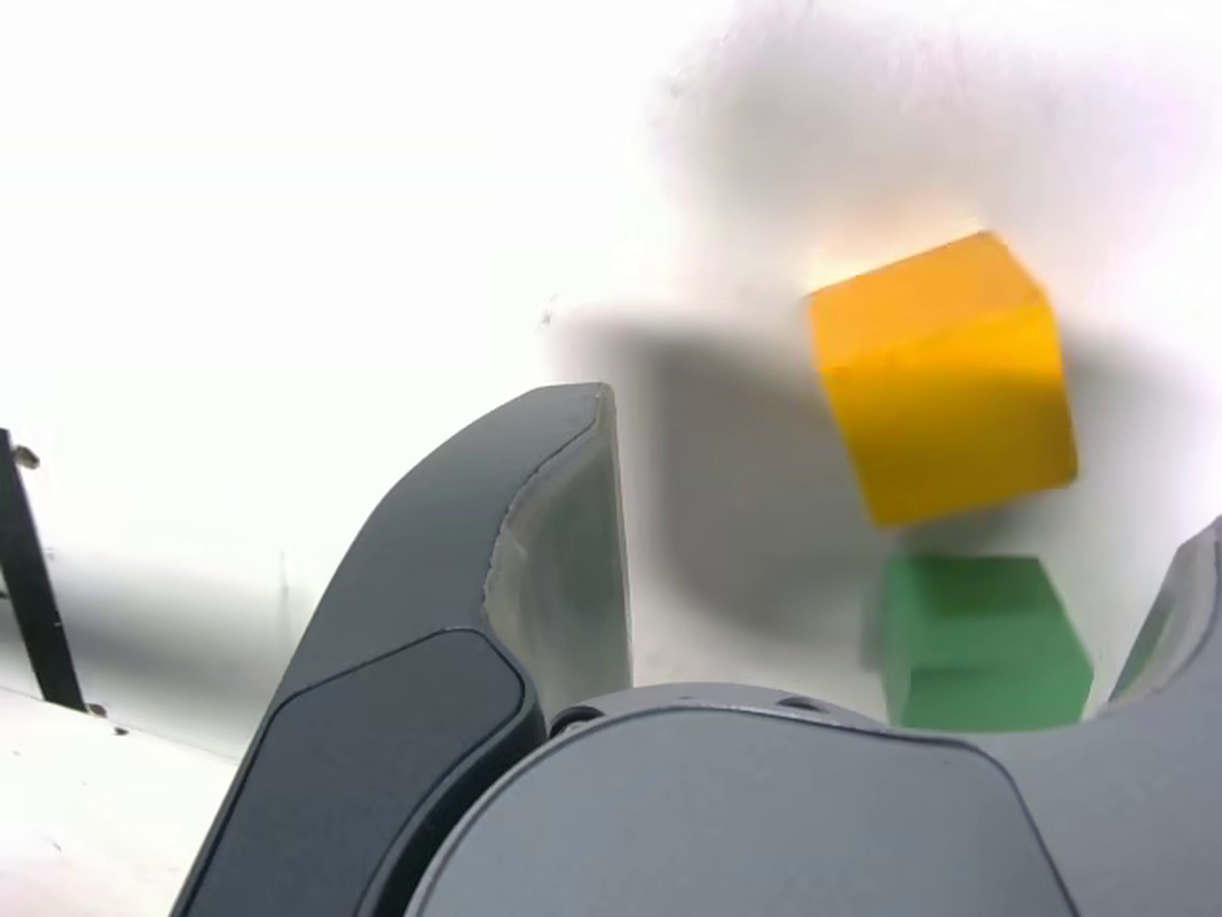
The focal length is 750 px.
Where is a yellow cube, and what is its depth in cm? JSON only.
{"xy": [936, 344], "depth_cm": 13.6}
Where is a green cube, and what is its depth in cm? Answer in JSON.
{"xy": [982, 650], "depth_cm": 17.6}
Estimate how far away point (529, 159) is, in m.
0.17
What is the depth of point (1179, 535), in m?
0.19
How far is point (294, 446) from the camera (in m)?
0.22
